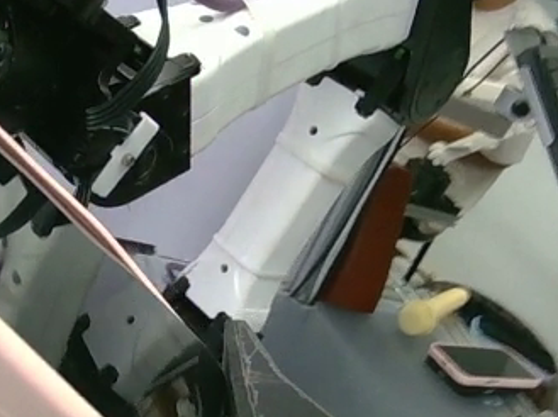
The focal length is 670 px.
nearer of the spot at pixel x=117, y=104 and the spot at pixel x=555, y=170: the spot at pixel x=117, y=104
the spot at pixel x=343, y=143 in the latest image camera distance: 47.2 centimeters
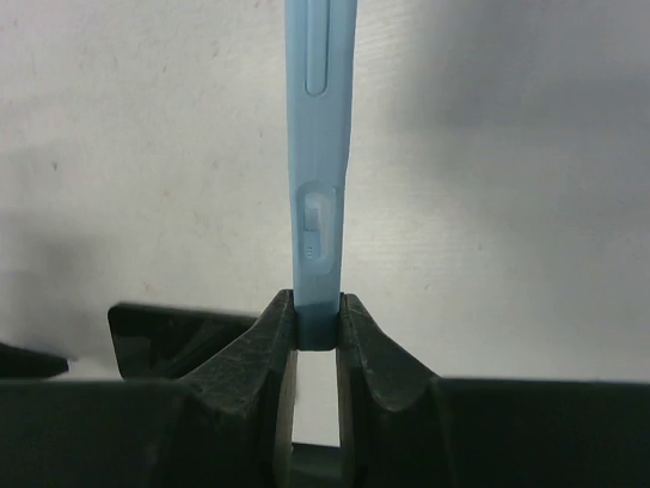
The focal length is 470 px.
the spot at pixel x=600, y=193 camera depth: 22.7 centimeters
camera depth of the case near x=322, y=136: 9.8 centimeters
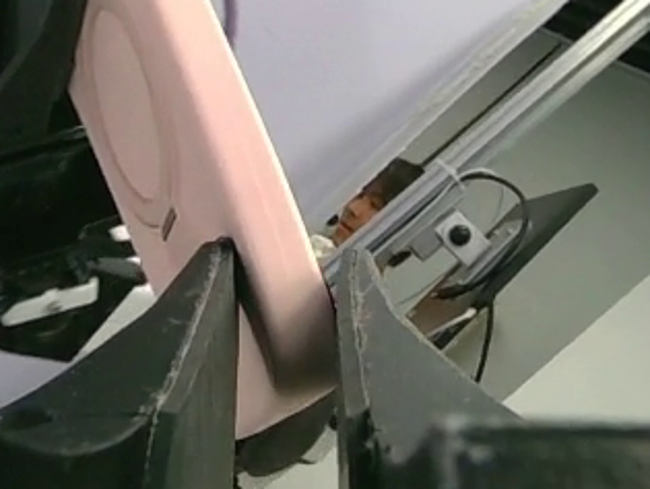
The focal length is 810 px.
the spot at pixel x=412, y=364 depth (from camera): 9.0 centimeters
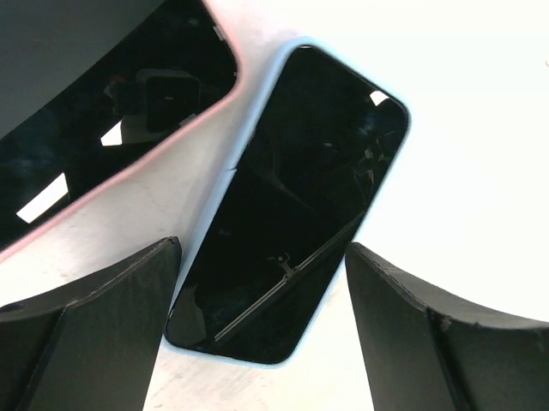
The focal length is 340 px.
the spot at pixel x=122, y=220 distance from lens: 14.2 centimeters
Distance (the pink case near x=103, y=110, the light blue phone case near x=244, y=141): 5.4 centimeters
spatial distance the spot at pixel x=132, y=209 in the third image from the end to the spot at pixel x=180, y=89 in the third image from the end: 9.2 centimeters
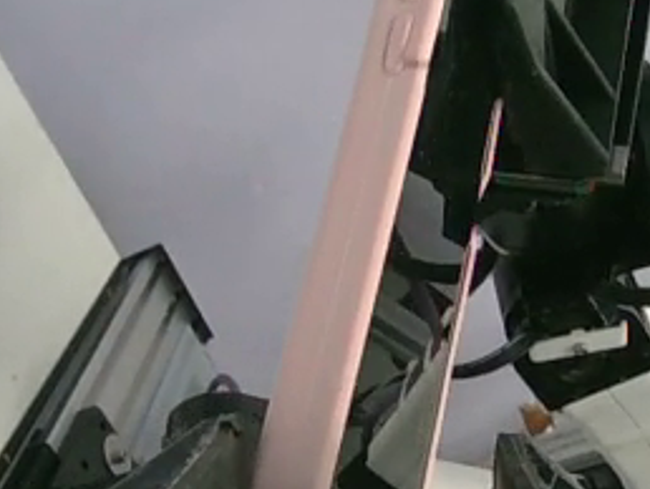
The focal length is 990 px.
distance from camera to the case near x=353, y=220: 15.3 centimeters
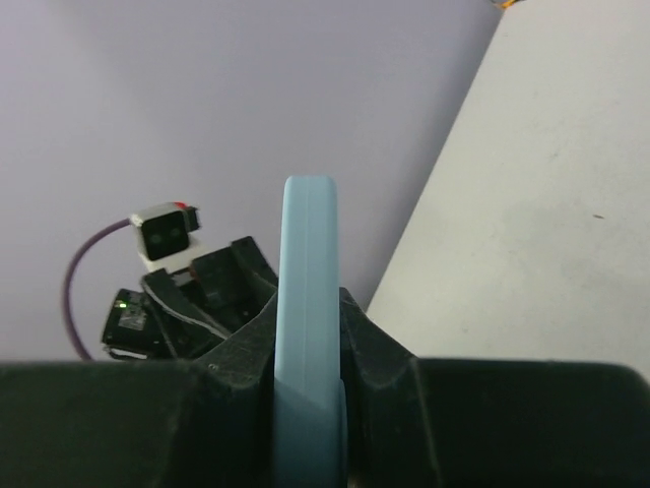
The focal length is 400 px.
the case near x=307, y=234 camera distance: 9.4 centimeters
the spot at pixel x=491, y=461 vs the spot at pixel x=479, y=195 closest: the spot at pixel x=491, y=461
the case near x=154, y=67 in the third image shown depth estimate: 15.1 centimeters
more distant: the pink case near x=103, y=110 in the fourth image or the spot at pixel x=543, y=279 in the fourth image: the spot at pixel x=543, y=279 in the fourth image
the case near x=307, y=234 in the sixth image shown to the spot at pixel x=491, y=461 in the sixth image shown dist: 6.9 centimeters
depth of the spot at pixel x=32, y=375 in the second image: 37.3 centimeters
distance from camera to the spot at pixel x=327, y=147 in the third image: 89.7 centimeters
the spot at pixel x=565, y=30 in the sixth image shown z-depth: 60.9 centimeters
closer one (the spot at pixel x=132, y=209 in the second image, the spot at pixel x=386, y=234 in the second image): the spot at pixel x=386, y=234 in the second image
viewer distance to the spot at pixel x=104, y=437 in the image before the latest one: 61.6 centimeters
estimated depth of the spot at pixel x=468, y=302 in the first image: 131.9 centimeters
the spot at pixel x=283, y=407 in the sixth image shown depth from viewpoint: 7.3 centimeters
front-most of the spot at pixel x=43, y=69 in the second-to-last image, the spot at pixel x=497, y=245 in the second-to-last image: the spot at pixel x=497, y=245 in the second-to-last image
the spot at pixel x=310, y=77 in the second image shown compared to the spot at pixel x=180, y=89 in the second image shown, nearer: the spot at pixel x=310, y=77 in the second image shown
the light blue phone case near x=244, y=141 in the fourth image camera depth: 14.2 centimeters
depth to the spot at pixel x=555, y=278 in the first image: 261.3 centimeters
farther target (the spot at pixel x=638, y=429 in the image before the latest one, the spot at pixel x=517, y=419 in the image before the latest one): the spot at pixel x=517, y=419 in the image before the latest one
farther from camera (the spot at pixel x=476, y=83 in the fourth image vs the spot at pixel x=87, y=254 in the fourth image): the spot at pixel x=476, y=83 in the fourth image
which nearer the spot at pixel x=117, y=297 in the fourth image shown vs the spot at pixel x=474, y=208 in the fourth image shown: the spot at pixel x=117, y=297 in the fourth image shown
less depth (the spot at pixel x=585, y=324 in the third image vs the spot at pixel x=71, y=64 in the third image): the spot at pixel x=71, y=64 in the third image
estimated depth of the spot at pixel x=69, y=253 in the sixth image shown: 72.7 centimeters
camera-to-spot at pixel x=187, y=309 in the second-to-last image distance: 82.6 centimeters
